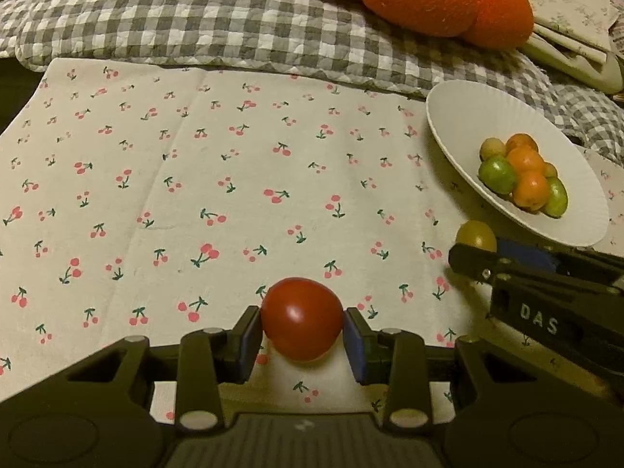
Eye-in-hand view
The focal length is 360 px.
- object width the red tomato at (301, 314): 3 centimeters.
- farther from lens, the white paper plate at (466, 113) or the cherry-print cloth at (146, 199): The white paper plate.
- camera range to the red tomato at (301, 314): 14 centimeters.
